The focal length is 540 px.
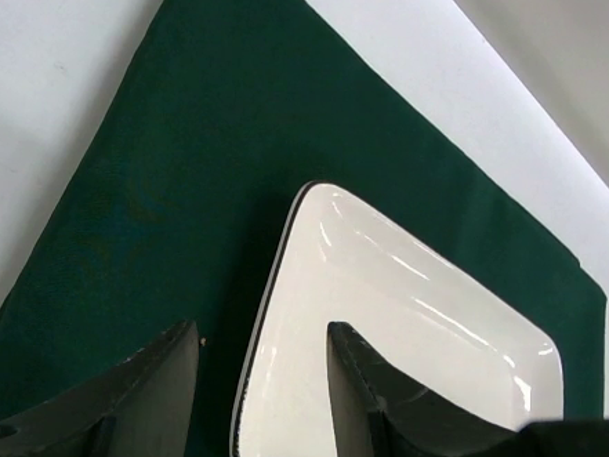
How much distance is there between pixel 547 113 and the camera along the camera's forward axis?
0.568 m

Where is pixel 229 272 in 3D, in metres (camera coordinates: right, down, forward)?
(-0.036, 0.021, 0.258)

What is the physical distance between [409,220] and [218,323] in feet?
0.547

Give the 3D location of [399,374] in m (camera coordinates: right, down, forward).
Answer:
(0.019, 0.029, 0.104)

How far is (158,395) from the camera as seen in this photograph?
0.334 feet

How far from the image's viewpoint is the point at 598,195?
60.2cm

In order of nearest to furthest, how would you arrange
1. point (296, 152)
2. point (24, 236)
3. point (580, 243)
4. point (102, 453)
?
point (102, 453), point (24, 236), point (296, 152), point (580, 243)

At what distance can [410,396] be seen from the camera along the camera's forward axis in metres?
0.091

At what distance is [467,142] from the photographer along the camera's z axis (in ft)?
1.454

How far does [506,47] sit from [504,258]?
0.758ft

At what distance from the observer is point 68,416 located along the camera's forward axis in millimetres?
80

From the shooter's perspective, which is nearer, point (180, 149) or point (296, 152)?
point (180, 149)

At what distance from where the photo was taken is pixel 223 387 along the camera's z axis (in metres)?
0.238

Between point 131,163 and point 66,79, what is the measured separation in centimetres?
4.6

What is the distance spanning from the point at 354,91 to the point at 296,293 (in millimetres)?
160

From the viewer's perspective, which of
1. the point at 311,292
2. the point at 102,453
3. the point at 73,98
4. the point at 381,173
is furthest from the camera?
the point at 381,173

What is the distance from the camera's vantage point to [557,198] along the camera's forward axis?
1.733 ft

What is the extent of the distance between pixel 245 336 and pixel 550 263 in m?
0.329

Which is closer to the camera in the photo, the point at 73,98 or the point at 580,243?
the point at 73,98

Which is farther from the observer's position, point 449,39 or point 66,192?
point 449,39

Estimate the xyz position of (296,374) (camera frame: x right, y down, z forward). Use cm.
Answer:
(-0.4, 6.9, 24.9)

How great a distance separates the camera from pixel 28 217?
0.209 m

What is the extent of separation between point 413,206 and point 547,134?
0.261m
